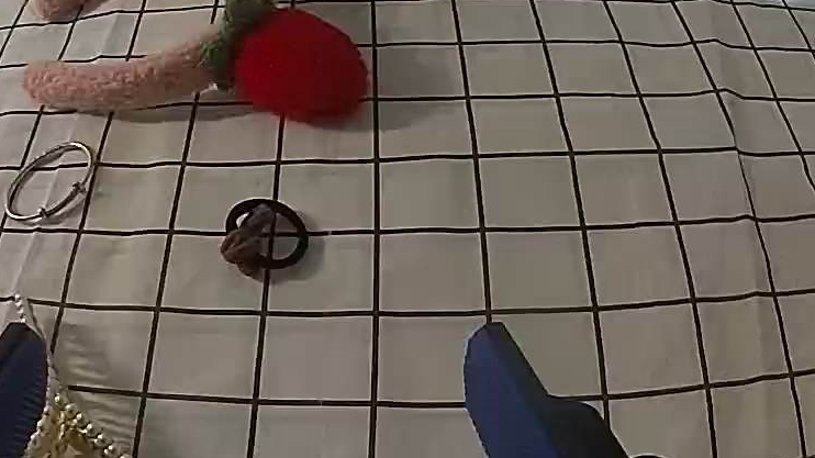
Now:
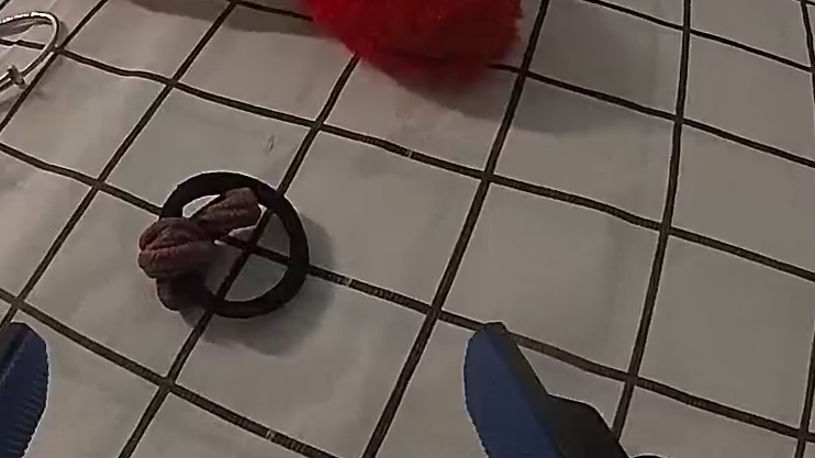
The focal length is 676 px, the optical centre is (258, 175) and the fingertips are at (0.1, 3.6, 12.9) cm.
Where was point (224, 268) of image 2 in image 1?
[265, 248]
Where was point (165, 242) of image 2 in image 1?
[236, 243]
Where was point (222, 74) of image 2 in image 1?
[211, 149]
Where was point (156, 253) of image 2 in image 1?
[234, 250]
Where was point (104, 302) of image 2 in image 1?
[208, 289]
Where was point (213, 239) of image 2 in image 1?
[257, 235]
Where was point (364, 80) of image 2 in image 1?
[292, 130]
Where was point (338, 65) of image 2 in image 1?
[274, 125]
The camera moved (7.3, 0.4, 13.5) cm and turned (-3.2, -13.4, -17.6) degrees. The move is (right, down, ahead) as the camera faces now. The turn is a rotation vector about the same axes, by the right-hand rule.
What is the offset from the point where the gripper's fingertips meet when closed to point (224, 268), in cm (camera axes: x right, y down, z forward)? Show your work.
In image 1: (265, 248)
Lens distortion: small
With the camera's turn undone = (265, 248) rotated by (3.2, 13.4, 17.6) degrees = (406, 235)
Parallax in x = 406 - 224 = 182 px
Pixels from centre = 406 - 258 = 148 px
Depth = (focal length × move right - pixels from centre × move ahead) / parallax = (676 × 7.3 - 148 × 13.5) / 182 = (4934.8 - 1998) / 182 = 2936.8 / 182 = 16.1 cm
Right of the camera = (x - centre x) × depth / focal length = (224 - 258) × 16.1 / 676 = -0.8 cm
Down from the camera = (y - centre y) × depth / focal length = (268 - 175) × 16.1 / 676 = 2.2 cm
From the fingertips = (right, down, depth) - fingertips = (-0.8, 2.2, 16.1) - (0.1, 3.6, 12.9) = (-0.9, -1.4, 3.2) cm
Would the fingertips close on that exact spot? no
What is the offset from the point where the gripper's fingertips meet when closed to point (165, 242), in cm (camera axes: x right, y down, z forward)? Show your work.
In image 1: (236, 243)
Lens distortion: small
With the camera's turn undone = (236, 243) rotated by (3.2, 13.4, 17.6) degrees = (379, 221)
Parallax in x = 379 - 165 = 214 px
Pixels from centre = 379 - 258 = 121 px
Depth = (focal length × move right - pixels from centre × move ahead) / parallax = (676 × 7.3 - 121 × 13.5) / 214 = (4934.8 - 1633.5) / 214 = 3301.3 / 214 = 15.4 cm
Right of the camera = (x - centre x) × depth / focal length = (165 - 258) × 15.4 / 676 = -2.1 cm
Down from the camera = (y - centre y) × depth / focal length = (242 - 175) × 15.4 / 676 = 1.5 cm
From the fingertips = (right, down, depth) - fingertips = (-2.1, 1.5, 15.4) - (0.1, 3.6, 12.9) = (-2.2, -2.1, 2.5) cm
Would the fingertips close on that exact spot? no
